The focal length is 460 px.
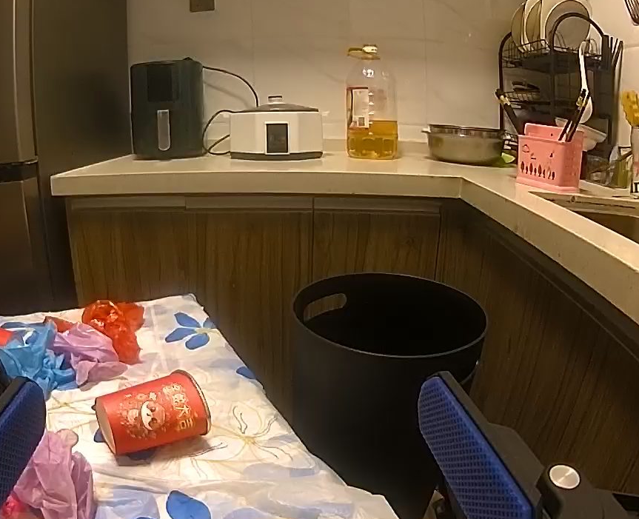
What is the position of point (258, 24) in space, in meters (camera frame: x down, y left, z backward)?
(-0.790, 0.176, -1.390)

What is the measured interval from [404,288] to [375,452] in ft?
0.777

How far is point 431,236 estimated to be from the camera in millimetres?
1046

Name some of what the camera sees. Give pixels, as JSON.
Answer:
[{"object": "bin", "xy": [387, 355]}]

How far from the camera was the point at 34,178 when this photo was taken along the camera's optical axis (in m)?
0.899

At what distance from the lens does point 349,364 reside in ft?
1.360

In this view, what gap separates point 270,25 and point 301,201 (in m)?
0.761

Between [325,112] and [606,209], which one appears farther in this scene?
[325,112]

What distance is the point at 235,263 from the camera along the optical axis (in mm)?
1055

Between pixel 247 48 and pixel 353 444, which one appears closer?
pixel 353 444

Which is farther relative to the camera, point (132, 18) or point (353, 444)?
point (132, 18)

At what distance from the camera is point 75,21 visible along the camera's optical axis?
0.992m

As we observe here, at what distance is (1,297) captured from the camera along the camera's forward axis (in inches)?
36.98

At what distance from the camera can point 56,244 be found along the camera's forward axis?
100.2 centimetres

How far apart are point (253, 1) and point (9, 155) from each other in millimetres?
964

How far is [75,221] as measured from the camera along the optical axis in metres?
1.014

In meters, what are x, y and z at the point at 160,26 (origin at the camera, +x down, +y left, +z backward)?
(-0.819, 0.521, -1.374)

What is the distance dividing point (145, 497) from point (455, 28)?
160.1 cm
